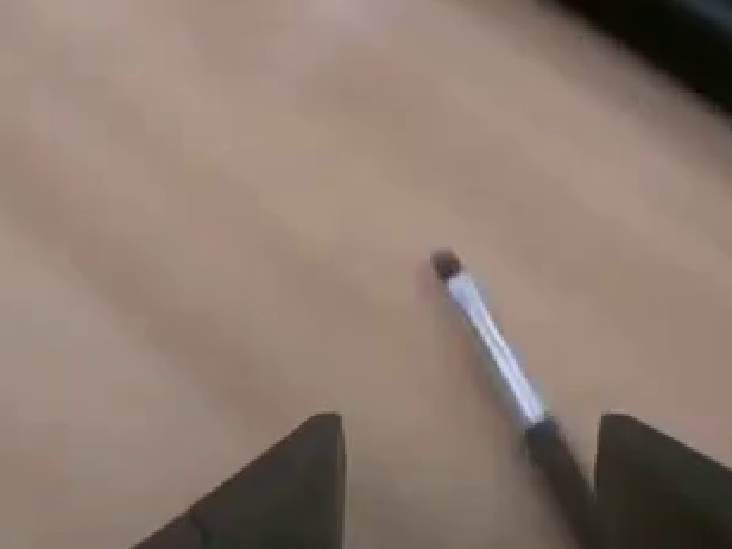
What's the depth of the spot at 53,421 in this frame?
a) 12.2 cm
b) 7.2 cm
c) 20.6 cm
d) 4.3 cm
a
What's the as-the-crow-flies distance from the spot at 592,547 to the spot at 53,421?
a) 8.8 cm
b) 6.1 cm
a
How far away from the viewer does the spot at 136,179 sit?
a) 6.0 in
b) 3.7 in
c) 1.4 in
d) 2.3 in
a
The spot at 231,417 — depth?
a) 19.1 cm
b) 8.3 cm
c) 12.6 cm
c
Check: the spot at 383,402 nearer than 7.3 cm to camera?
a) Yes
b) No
b
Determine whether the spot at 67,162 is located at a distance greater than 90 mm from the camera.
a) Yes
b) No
a
